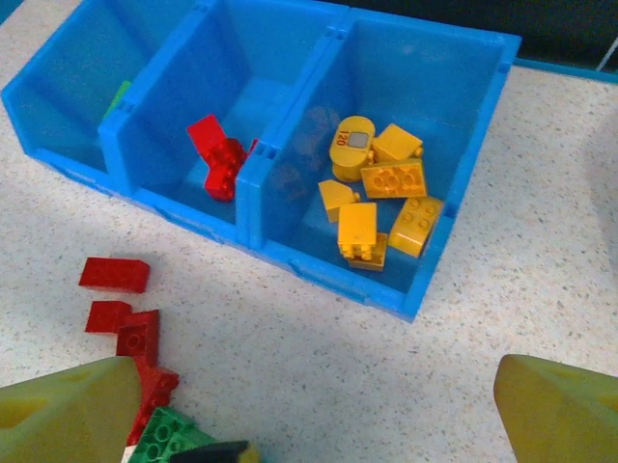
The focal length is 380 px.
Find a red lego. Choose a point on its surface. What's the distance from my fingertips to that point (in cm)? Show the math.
Where the fingertips would meet: at (316, 375), depth ≈ 9.3 cm
Red lego: at (123, 275), depth ≈ 38.3 cm
Forward = object depth - fingertip depth = 38.3 - 9.3 = 29.0 cm
Right of the fingertips ≈ -19.2 cm
Down from the fingertips ≈ 0.6 cm
Straight-line distance = √(forward² + right² + down²) = √(29.0² + (-19.2)² + 0.6²) = 34.8 cm
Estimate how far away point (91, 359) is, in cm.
37.7
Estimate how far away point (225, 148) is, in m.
0.381
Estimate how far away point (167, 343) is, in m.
0.371
